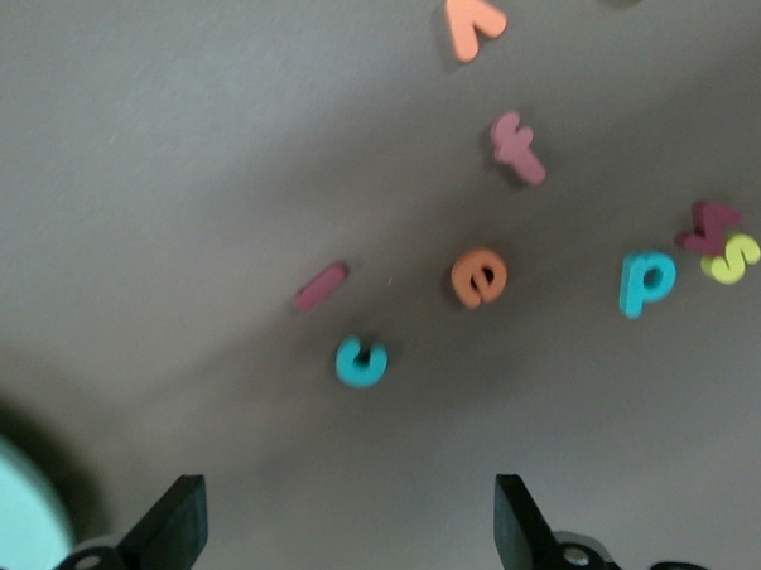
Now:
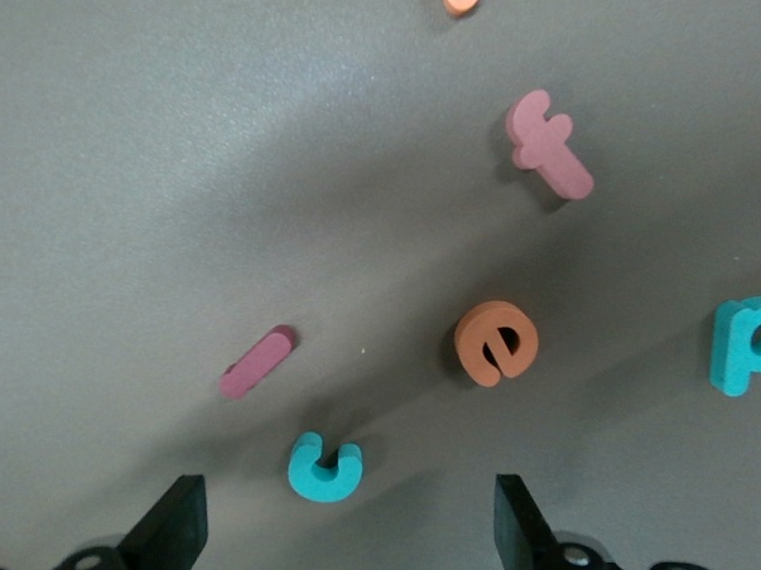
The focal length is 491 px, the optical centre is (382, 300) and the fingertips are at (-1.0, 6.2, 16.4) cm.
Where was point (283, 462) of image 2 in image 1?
[333, 357]
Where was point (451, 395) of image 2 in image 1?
[448, 311]
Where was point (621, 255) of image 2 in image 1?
[562, 221]
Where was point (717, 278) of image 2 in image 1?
[624, 237]
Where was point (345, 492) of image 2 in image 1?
[373, 380]
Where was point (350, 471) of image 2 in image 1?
[377, 364]
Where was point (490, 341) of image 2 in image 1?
[475, 275]
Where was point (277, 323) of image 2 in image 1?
[333, 260]
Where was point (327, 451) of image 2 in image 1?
[363, 349]
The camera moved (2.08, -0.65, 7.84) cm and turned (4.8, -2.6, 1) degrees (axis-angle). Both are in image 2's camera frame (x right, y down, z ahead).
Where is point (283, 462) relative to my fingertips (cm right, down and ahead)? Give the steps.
In image 1: (333, 357)
Lens distortion: small
Without the rotation = (333, 357) rotated by (-4.8, 2.6, -1) degrees = (356, 400)
Disparity in x = 356 - 283 = 73 px
Pixels from centre = 356 - 382 = -26 px
Depth = (focal length * move right - pixels from centre * move ahead) / disparity = (491 * 2.08 - (-26) * 7.84) / 73 = (1021.28 - (-203.84)) / 73 = 1225.12 / 73 = 16.8 cm
Right of the camera = (x - centre x) * depth / focal length = (283 - 382) * 16.8 / 491 = -3.4 cm
Down from the camera = (y - centre y) * depth / focal length = (462 - 300) * 16.8 / 491 = 5.5 cm
From the fingertips = (right, down, depth) - fingertips = (-3.4, 5.5, 16.8) - (-1.0, 6.2, 16.4) = (-2.4, -0.7, 0.4) cm
Between the fingers? maybe
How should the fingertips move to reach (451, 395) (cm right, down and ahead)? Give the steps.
In image 1: (448, 311)
Lens distortion: small
Without the rotation = (448, 311) rotated by (-4.8, 2.6, -1) degrees = (472, 351)
Disparity in y = 351 - 395 = -44 px
Pixels from centre = 351 - 300 = 51 px
Depth = (focal length * move down - pixels from centre * move ahead) / disparity = (491 * (-0.65) - 51 * 7.84) / (-44) = (-319.15 - 399.84) / (-44) = -718.99 / (-44) = 16.3 cm
Right of the camera = (x - centre x) * depth / focal length = (451 - 382) * 16.3 / 491 = 2.3 cm
Down from the camera = (y - centre y) * depth / focal length = (395 - 300) * 16.3 / 491 = 3.2 cm
From the fingertips = (right, down, depth) - fingertips = (2.3, 3.2, 16.3) - (-1.0, 6.2, 16.4) = (3.3, -3.0, -0.1) cm
Between the fingers? no
